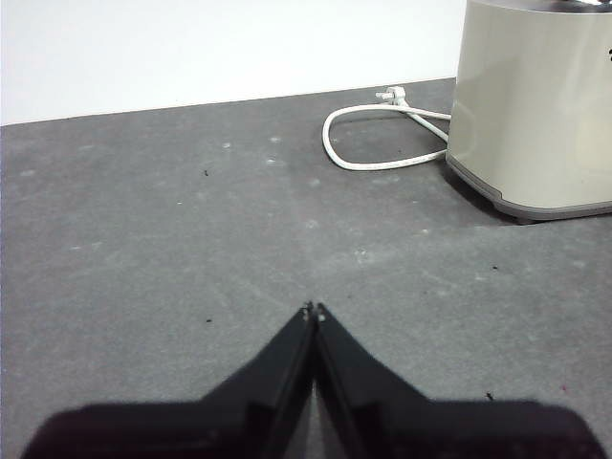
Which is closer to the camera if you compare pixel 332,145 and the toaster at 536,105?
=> The toaster at 536,105.
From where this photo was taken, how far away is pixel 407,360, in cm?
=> 26.8 centimeters.
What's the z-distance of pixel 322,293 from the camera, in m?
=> 0.323 meters.
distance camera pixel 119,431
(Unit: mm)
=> 53 millimeters.
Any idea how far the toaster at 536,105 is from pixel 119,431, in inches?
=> 13.9 inches.
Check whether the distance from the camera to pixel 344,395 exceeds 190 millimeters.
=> Nope.
